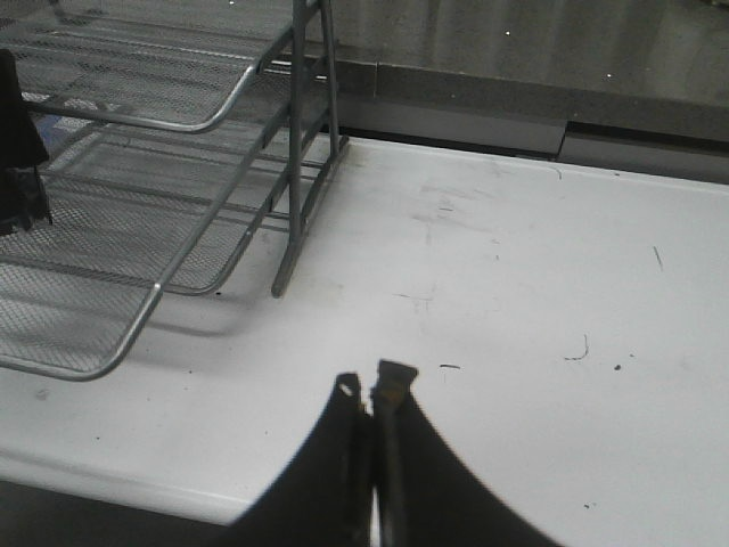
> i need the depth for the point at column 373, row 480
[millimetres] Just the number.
98
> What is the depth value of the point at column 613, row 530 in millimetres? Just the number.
333
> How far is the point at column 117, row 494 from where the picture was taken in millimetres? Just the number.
338
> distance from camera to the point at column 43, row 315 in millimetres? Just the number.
439
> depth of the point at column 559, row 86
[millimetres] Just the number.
603
